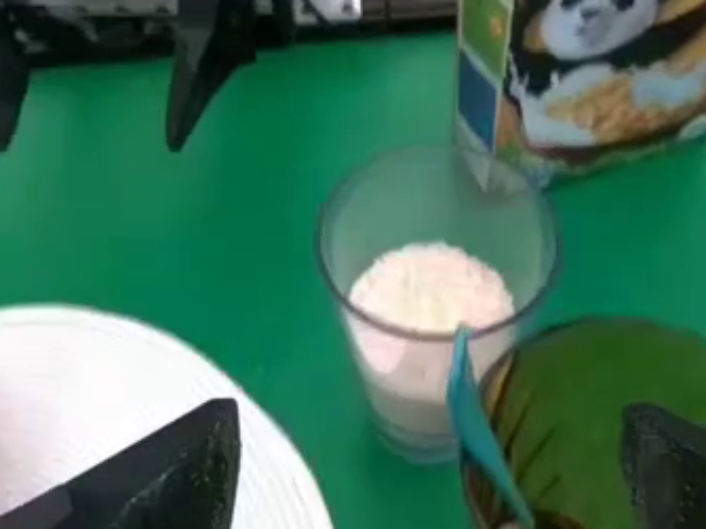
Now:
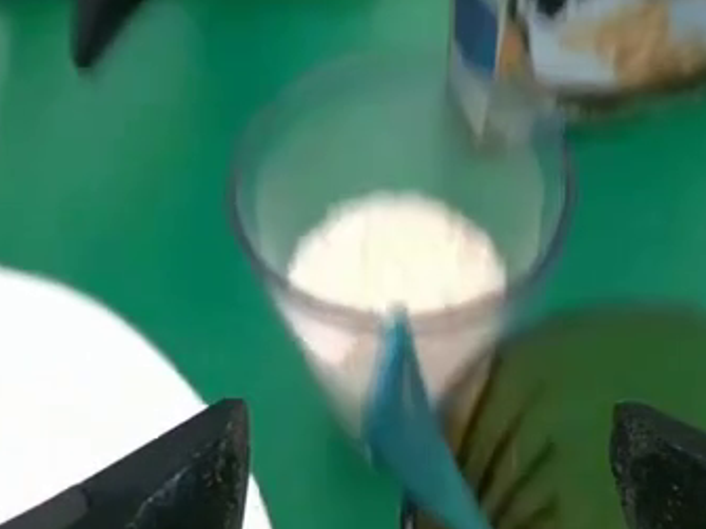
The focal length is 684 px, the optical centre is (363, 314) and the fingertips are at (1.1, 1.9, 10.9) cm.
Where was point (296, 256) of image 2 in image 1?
[354, 292]
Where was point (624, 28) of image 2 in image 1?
[597, 101]
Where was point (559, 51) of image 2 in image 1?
[546, 120]
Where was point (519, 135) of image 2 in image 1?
[516, 187]
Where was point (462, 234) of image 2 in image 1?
[478, 273]
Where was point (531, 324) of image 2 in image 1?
[537, 336]
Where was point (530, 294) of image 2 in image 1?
[534, 312]
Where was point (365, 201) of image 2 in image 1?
[403, 250]
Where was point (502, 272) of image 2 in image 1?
[511, 298]
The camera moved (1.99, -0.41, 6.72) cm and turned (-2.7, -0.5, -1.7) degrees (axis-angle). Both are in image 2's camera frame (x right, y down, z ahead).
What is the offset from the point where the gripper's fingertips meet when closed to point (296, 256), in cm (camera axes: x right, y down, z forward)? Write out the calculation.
Same point in image 1: (354, 292)
Lens distortion: small
Corrected for the turn = (354, 292) rotated by (2.7, 0.5, 1.7) degrees = (361, 259)
Shift in x = 361 - 296 = 65 px
Pixels from centre = 361 - 363 = -2 px
Depth = (focal length × move right - pixels from centre × move ahead) / shift = (684 × 1.99 - (-2) × 6.72) / 65 = (1361.16 - (-13.44)) / 65 = 1374.6 / 65 = 21.1 cm
Right of the camera = (x - centre x) × depth / focal length = (296 - 363) × 21.1 / 684 = -2.1 cm
Down from the camera = (y - centre y) × depth / focal length = (256 - 314) × 21.1 / 684 = -1.8 cm
Offset = (right, down, depth) - fingertips = (-2.1, -1.8, 21.1) - (1.1, 1.9, 10.9) = (-3.2, -3.7, 10.2) cm
Would closing now pinch that exact spot? no
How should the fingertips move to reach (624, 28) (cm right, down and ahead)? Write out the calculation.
Same point in image 1: (597, 101)
Lens distortion: small
Corrected for the turn = (597, 101) rotated by (2.7, 0.5, 1.7) degrees = (614, 72)
Shift in y = 72 - 28 = 44 px
Pixels from centre = 72 - 314 = -242 px
Depth = (focal length × move down - pixels from centre × move ahead) / shift = (684 × (-0.41) - (-242) × 6.72) / 44 = (-280.44 - (-1626.24)) / 44 = 1345.8 / 44 = 30.6 cm
Right of the camera ≈ 11.8 cm
Down from the camera ≈ -13.0 cm
Offset = (right, down, depth) - fingertips = (11.8, -13.0, 30.6) - (1.1, 1.9, 10.9) = (10.7, -14.9, 19.7) cm
Would closing now pinch that exact spot? no
